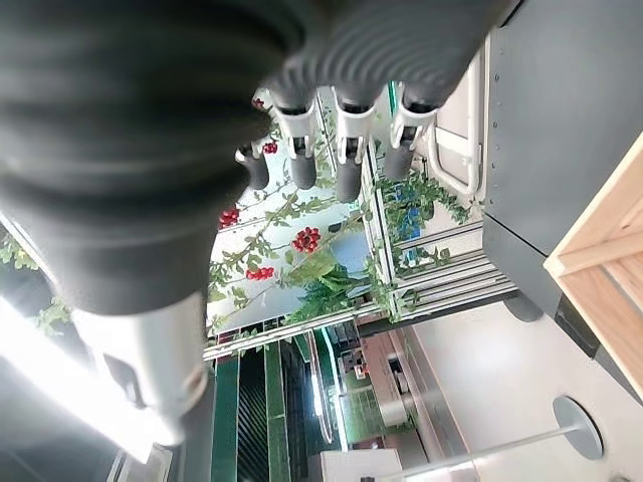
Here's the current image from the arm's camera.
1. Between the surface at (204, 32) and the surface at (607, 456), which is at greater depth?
The surface at (607, 456)
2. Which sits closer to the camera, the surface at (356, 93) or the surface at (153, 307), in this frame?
The surface at (153, 307)
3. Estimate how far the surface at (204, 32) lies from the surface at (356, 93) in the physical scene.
7.3 centimetres
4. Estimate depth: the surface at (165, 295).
6.2 centimetres
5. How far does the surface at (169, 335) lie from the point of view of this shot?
6.5 centimetres
